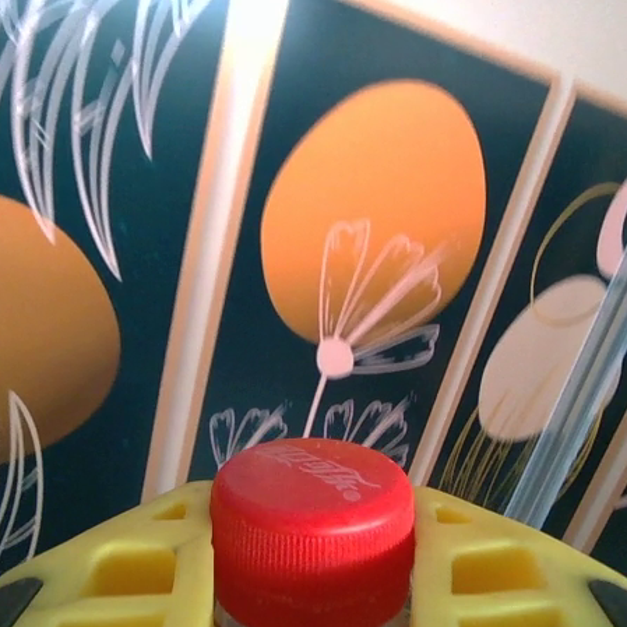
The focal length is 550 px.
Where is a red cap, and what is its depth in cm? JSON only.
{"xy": [312, 514], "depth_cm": 7.3}
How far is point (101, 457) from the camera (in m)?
0.49
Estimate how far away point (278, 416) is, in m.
0.57
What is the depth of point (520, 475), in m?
0.86
